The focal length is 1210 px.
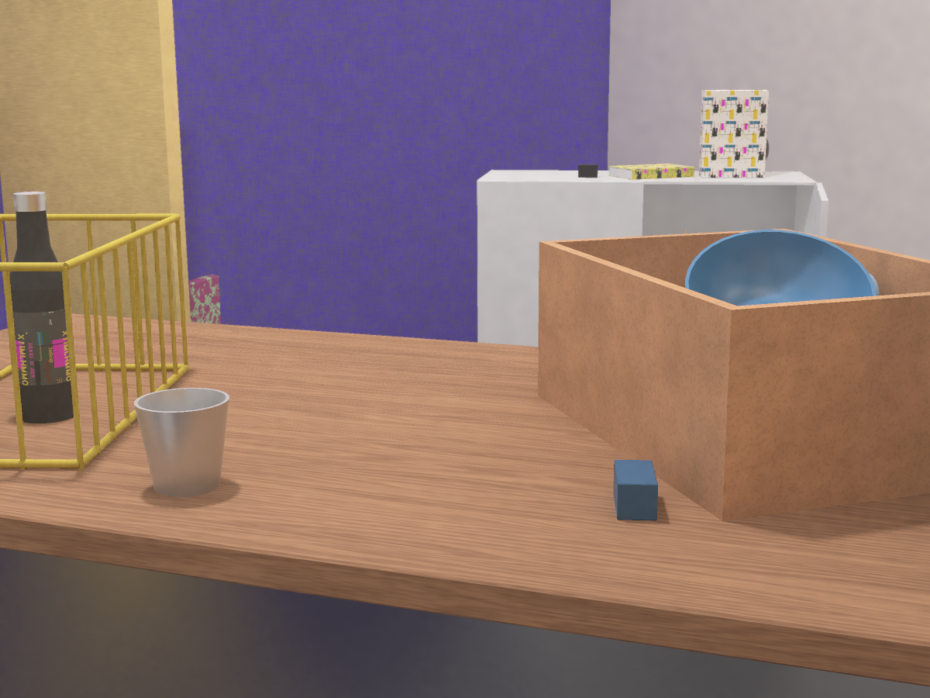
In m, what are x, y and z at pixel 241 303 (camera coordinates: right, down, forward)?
(-0.870, -0.176, 4.726)

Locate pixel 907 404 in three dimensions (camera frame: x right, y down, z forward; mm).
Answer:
(361, 45, 993)

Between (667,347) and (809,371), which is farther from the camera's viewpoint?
(667,347)

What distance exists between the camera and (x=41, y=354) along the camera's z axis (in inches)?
48.15

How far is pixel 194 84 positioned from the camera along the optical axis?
4452 millimetres

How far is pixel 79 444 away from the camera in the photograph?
3.566 ft

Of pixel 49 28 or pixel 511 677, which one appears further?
pixel 49 28

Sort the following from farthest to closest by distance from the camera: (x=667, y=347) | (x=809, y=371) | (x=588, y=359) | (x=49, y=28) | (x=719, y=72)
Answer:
(x=719, y=72) → (x=49, y=28) → (x=588, y=359) → (x=667, y=347) → (x=809, y=371)

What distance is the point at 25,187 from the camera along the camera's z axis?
3462mm

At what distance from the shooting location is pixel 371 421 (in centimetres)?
123.8

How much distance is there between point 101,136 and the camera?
3.343 meters

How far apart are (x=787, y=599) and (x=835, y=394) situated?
21.5 cm

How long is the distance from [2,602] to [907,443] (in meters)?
2.438

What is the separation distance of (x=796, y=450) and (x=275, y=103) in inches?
155.93

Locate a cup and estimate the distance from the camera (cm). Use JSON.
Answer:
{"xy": [184, 438], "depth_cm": 100.3}

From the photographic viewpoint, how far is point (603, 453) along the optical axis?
1.132 metres

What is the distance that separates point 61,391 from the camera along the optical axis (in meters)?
1.241

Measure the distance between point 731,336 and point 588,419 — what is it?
29.6cm
